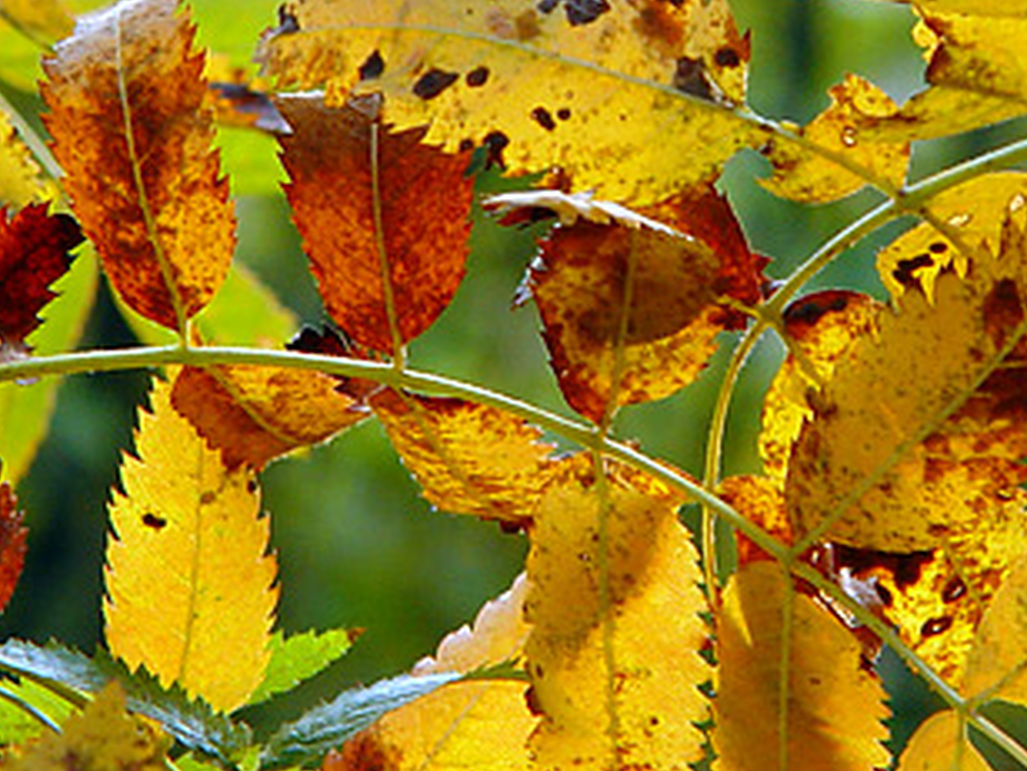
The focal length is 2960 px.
Query: Guess how far the spot at pixel [851, 592] is from the lens. Report lengths in centimetres. Just the number.
Result: 30.7
Query: Tell me how far into the scene the yellow leaflet with brown blotch at [531, 68] sits, measured from the camera. Report lengths in centimetres. Just the number.
Result: 29.4
Query: camera to the orange leaf at [141, 155] distance pls
Report lengths in centimetres. Just the number.
Result: 30.7
Query: Find the real distance, not the image one, between the yellow leaflet with brown blotch at [531, 68] and the orange leaf at [141, 155]. Report lengths in centimetres. Just the number.
Result: 4.3
Query: In this picture, how far from the camera is the spot at pixel [855, 715]? Report lengths in centimetres. Just the number.
Result: 30.1
Query: distance from camera to the spot at pixel [955, 695]? Report lengths in centimetres. Just the number.
Result: 30.3
Query: What's the spatial distance between the spot at pixel [955, 695] and the spot at pixel [105, 191]? Report lengths in centimetres. Just the number.
Result: 10.2
